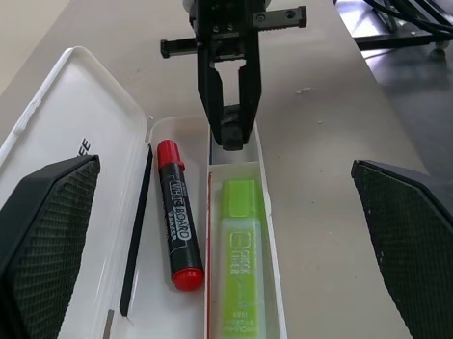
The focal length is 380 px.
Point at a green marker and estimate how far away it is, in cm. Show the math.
Position in the image: (242, 331)
Opposite edges: (219, 273), (262, 273)
Apparent span = 262 - 219 = 43 px
Physical span ~ 2.2 cm
Depth = focal length * physical span / apparent span = 380 * 2.2 / 43 = 19.4 cm
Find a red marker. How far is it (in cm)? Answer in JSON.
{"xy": [186, 272], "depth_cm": 20.2}
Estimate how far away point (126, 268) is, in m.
0.22
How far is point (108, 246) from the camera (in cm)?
21.2
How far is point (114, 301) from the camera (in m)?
0.20
